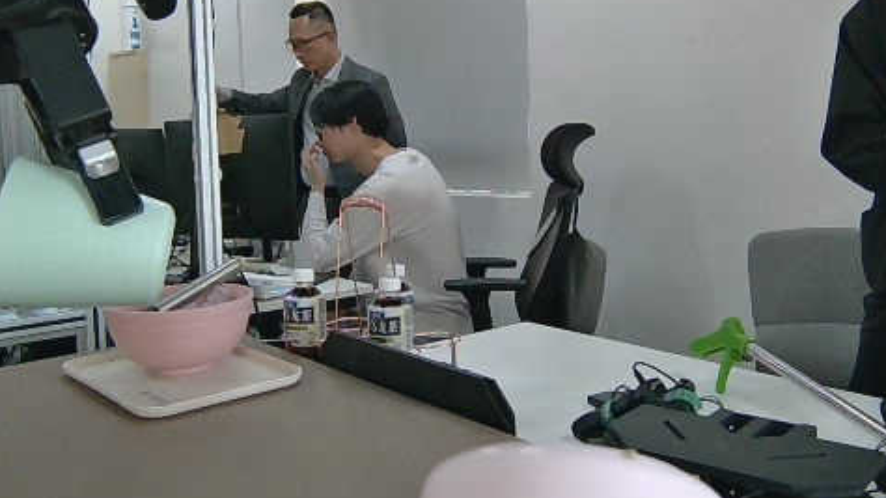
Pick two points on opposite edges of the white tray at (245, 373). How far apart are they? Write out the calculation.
Actual size ~ 26.7 cm
Opposite edges: (87, 384), (299, 378)
Size in the image = sqrt((299 - 87)**2 + (384 - 378)**2) = 212 px
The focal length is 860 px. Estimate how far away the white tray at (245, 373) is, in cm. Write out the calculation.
Depth = focal length * actual size / size in the image = 860 * 26.7 / 212 = 108.3 cm
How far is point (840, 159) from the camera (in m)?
1.509
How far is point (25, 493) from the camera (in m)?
0.786
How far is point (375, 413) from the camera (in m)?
0.984
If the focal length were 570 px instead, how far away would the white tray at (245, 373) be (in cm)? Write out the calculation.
Depth = focal length * actual size / size in the image = 570 * 26.7 / 212 = 71.8 cm
